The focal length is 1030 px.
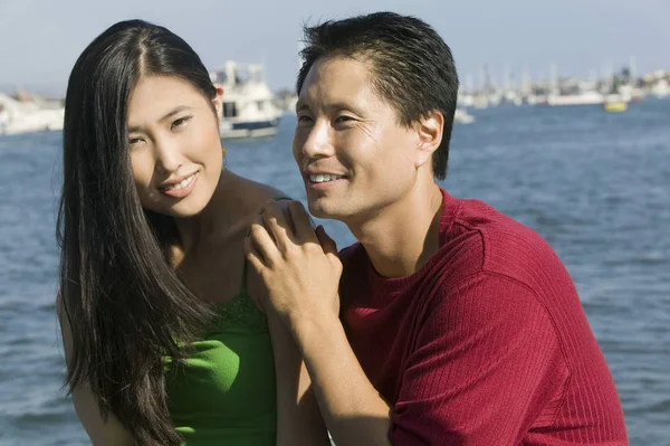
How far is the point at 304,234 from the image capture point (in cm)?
245

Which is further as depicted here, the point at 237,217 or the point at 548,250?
the point at 237,217

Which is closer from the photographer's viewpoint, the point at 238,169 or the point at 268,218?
the point at 268,218

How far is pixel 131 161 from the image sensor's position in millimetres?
2576

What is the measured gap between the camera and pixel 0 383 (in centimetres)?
762

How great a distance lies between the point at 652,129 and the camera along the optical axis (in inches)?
1852

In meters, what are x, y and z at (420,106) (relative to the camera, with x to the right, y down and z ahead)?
(0.20, -0.27, 2.39)

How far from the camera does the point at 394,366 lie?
2.40 m

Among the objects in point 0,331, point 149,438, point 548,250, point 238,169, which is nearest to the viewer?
point 548,250

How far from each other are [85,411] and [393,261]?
104 cm

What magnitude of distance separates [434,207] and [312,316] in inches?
16.0

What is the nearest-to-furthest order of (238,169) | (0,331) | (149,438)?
(149,438) < (0,331) < (238,169)

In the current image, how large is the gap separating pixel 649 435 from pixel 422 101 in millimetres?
4029

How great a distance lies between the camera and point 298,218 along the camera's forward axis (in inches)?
98.5

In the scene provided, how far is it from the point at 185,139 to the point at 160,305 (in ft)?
1.45

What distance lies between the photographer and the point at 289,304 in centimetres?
238

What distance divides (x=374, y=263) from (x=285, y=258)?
235 mm

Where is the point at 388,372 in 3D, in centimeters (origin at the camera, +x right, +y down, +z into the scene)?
(13, 35, 242)

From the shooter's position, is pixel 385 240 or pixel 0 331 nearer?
pixel 385 240

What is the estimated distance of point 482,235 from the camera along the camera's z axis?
2195 mm

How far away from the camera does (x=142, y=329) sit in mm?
2717

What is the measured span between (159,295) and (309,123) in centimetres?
64

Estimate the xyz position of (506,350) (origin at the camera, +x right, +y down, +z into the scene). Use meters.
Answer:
(0.34, 0.25, 2.05)
